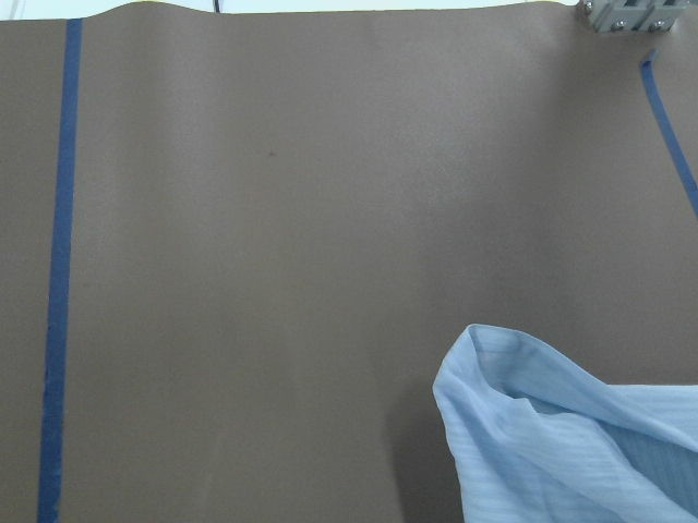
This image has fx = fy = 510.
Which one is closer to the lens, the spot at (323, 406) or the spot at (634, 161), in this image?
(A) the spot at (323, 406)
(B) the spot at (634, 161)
A
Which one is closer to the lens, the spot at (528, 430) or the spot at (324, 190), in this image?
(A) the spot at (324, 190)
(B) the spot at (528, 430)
B
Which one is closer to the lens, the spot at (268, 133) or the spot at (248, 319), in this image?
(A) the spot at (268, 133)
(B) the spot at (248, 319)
B
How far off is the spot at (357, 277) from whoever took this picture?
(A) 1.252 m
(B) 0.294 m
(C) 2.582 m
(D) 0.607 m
B
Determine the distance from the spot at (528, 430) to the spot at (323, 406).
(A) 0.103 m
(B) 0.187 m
A
